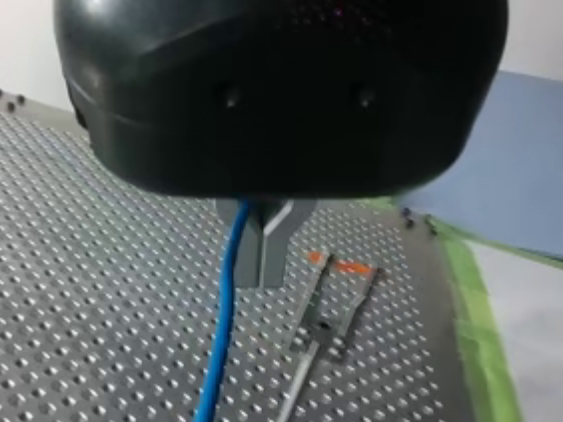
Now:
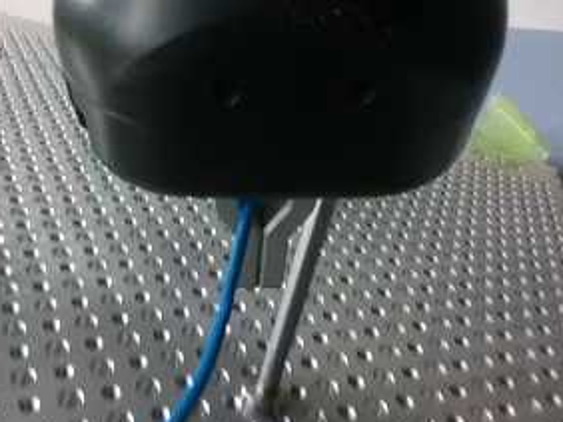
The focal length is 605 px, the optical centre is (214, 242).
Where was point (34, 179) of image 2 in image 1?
[42, 296]
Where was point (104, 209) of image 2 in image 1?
[105, 319]
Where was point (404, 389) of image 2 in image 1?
out of view
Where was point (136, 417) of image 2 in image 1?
out of view
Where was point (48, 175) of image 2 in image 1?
[51, 290]
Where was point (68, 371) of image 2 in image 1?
out of view
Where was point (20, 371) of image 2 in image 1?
out of view
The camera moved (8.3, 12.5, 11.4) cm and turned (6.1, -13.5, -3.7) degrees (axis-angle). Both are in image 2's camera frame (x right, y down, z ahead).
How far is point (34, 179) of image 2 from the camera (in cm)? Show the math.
In image 1: (42, 296)
Lens distortion: small
Without the rotation = (42, 296) rotated by (-6.1, 13.5, 3.7) degrees = (183, 352)
Parallax in y = 352 - 179 = 173 px
Pixels from centre = 352 - 242 = 110 px
Depth = (focal length * move down - pixels from centre * move ahead) / parallax = (605 * 12.5 - 110 * 11.4) / 173 = (7562.5 - 1254) / 173 = 6308.5 / 173 = 36.5 cm
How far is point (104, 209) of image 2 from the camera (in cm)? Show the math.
In image 1: (105, 319)
Lens distortion: small
Without the rotation = (105, 319) rotated by (-6.1, 13.5, 3.7) degrees = (241, 381)
Parallax in y = 381 - 209 = 172 px
Pixels from centre = 381 - 242 = 139 px
Depth = (focal length * move down - pixels from centre * move ahead) / parallax = (605 * 12.5 - 139 * 11.4) / 172 = (7562.5 - 1584.6) / 172 = 5977.9 / 172 = 34.8 cm
